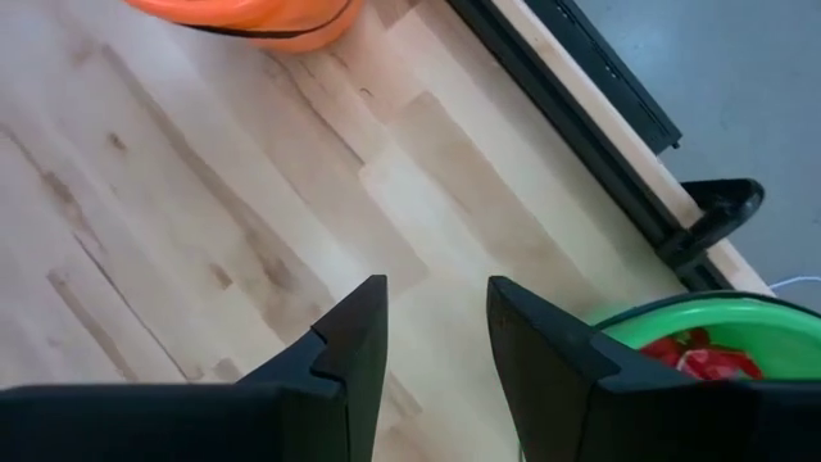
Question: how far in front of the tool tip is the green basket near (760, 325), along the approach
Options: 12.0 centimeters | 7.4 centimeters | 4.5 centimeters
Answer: 7.4 centimeters

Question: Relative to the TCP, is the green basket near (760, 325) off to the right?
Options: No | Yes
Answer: Yes

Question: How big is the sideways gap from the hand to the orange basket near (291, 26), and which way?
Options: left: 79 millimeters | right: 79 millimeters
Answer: left: 79 millimeters

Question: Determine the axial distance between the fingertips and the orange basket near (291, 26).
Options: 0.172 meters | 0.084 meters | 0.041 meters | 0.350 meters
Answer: 0.172 meters

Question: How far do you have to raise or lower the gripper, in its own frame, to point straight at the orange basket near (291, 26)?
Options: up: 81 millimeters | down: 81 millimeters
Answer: up: 81 millimeters

